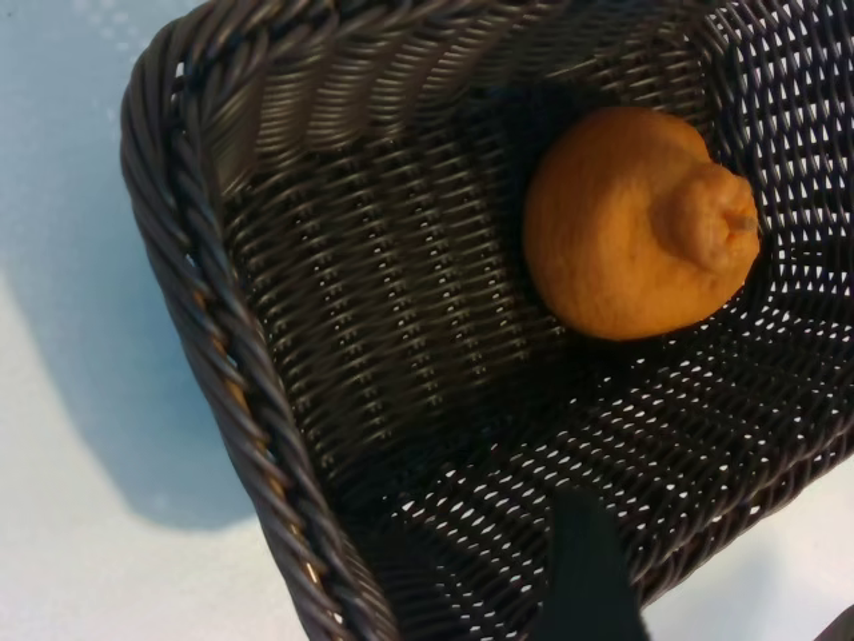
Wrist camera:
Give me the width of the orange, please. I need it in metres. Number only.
0.064

